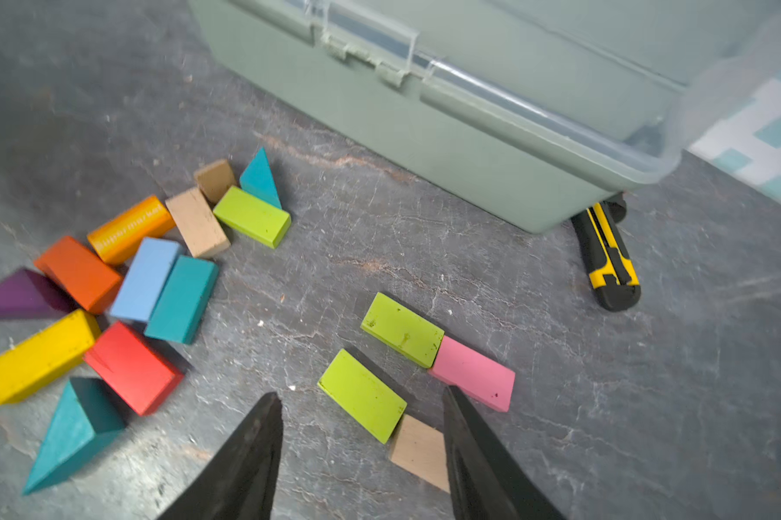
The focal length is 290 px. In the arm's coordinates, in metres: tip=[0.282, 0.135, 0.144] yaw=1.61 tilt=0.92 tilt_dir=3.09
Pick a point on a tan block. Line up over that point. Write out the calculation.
Tan block: at (197, 224)
Where the gripper would land: (339, 410)
Offset right in the image ≈ -0.127 m
Offset up in the image ≈ 0.130 m
Image right, in the arm's axes = (cos(yaw), sin(yaw)) = (cos(1.61), sin(1.61)) = (-0.039, 0.999)
Image up, in the arm's axes = (-sin(yaw), cos(yaw)) = (-0.999, -0.039)
Move = offset right × image right + offset up × image up = -0.127 × (-0.039, 0.999) + 0.130 × (-0.999, -0.039) = (-0.125, -0.132) m
Target = tip + move = (0.282, 0.135) + (-0.125, -0.132) = (0.157, 0.003) m
Distance to move = √((-0.125)² + (-0.132)²) = 0.182 m
Lined up before the move (within 0.02 m)? 0.182 ≥ 0.02, so no
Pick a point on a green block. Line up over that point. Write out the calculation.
Green block: at (368, 399)
Where the gripper would land: (339, 410)
Offset right in the image ≈ 0.019 m
Offset up in the image ≈ 0.006 m
Image right, in the arm's axes = (cos(yaw), sin(yaw)) = (cos(1.61), sin(1.61)) = (-0.039, 0.999)
Image up, in the arm's axes = (-sin(yaw), cos(yaw)) = (-0.999, -0.039)
Move = offset right × image right + offset up × image up = 0.019 × (-0.039, 0.999) + 0.006 × (-0.999, -0.039) = (-0.007, 0.019) m
Target = tip + move = (0.282, 0.135) + (-0.007, 0.019) = (0.275, 0.154) m
Distance to move = √((-0.007)² + 0.019²) = 0.02025 m
Lined up before the move (within 0.02 m)? 0.02025 ≥ 0.02, so no
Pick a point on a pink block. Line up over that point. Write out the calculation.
Pink block: at (460, 367)
Where the gripper would land: (339, 410)
Offset right in the image ≈ 0.090 m
Offset up in the image ≈ 0.028 m
Image right, in the arm's axes = (cos(yaw), sin(yaw)) = (cos(1.61), sin(1.61)) = (-0.039, 0.999)
Image up, in the arm's axes = (-sin(yaw), cos(yaw)) = (-0.999, -0.039)
Move = offset right × image right + offset up × image up = 0.090 × (-0.039, 0.999) + 0.028 × (-0.999, -0.039) = (-0.031, 0.089) m
Target = tip + move = (0.282, 0.135) + (-0.031, 0.089) = (0.251, 0.224) m
Distance to move = √((-0.031)² + 0.089²) = 0.094 m
Lined up before the move (within 0.02 m)? 0.094 ≥ 0.02, so no
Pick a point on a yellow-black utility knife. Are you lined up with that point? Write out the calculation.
Yellow-black utility knife: at (608, 264)
Where the gripper would land: (339, 410)
Offset right in the image ≈ 0.244 m
Offset up in the image ≈ 0.115 m
Image right, in the arm's axes = (cos(yaw), sin(yaw)) = (cos(1.61), sin(1.61)) = (-0.039, 0.999)
Image up, in the arm's axes = (-sin(yaw), cos(yaw)) = (-0.999, -0.039)
Move = offset right × image right + offset up × image up = 0.244 × (-0.039, 0.999) + 0.115 × (-0.999, -0.039) = (-0.124, 0.239) m
Target = tip + move = (0.282, 0.135) + (-0.124, 0.239) = (0.158, 0.374) m
Distance to move = √((-0.124)² + 0.239²) = 0.269 m
Lined up (within 0.02 m)? 0.269 ≥ 0.02, so no
